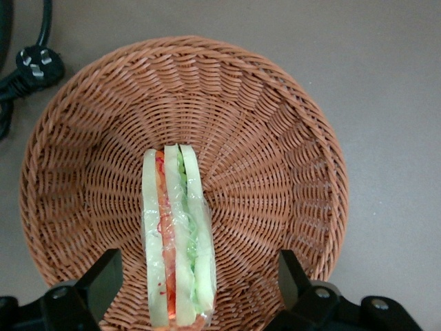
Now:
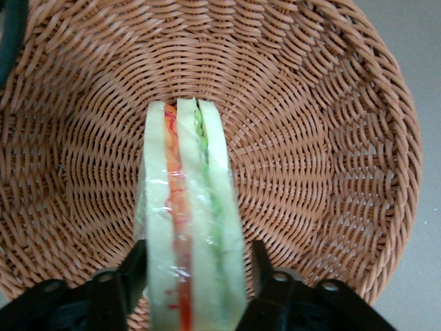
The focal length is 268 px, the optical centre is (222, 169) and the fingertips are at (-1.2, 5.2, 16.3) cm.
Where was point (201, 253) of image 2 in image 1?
[180, 258]
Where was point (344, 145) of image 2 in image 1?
[296, 163]
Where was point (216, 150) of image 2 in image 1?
[193, 183]
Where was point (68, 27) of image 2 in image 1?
[82, 107]
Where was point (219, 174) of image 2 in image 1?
[195, 200]
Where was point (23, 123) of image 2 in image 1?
[57, 177]
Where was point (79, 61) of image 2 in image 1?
[91, 126]
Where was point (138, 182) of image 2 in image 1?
[141, 211]
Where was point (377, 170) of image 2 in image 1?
[319, 181]
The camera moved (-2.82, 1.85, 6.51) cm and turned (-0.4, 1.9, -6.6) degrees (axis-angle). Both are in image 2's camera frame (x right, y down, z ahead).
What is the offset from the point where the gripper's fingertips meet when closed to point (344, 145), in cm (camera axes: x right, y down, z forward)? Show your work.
Same point in image 1: (296, 163)
Lens distortion: small
With the camera's turn undone = (296, 163) rotated by (0.4, -1.9, 6.6) degrees = (287, 169)
Shift in x = 287 - 344 = -57 px
Pixels from centre = 287 - 222 = 65 px
Depth = (focal length · move right - pixels from centre · move ahead) / shift = (268 · (-2.82) - 65 · 6.51) / (-57) = (-755.76 - 423.15) / (-57) = -1178.91 / (-57) = 20.7 cm
Right of the camera = (x - centre x) · depth / focal length = (344 - 222) · 20.7 / 268 = 9.4 cm
Down from the camera = (y - centre y) · depth / focal length = (145 - 169) · 20.7 / 268 = -1.9 cm
Offset = (right, down, depth) - fingertips = (9.4, -1.9, 20.7) - (-1.2, 5.2, 16.3) = (10.6, -7.1, 4.4) cm
Between the fingers? no
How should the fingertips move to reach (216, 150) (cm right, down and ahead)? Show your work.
Same point in image 1: (193, 183)
Lens distortion: small
With the camera's turn undone = (193, 183) rotated by (0.4, -1.9, 6.6) degrees = (183, 177)
Shift in x = 183 - 216 = -33 px
Pixels from centre = 183 - 222 = -39 px
Depth = (focal length · move right - pixels from centre · move ahead) / shift = (268 · (-2.82) - (-39) · 6.51) / (-33) = (-755.76 - (-253.89)) / (-33) = -501.87 / (-33) = 15.2 cm
Right of the camera = (x - centre x) · depth / focal length = (216 - 222) · 15.2 / 268 = -0.3 cm
Down from the camera = (y - centre y) · depth / focal length = (150 - 169) · 15.2 / 268 = -1.1 cm
Offset = (right, down, depth) - fingertips = (-0.3, -1.1, 15.2) - (-1.2, 5.2, 16.3) = (0.9, -6.3, -1.1) cm
Between the fingers? no
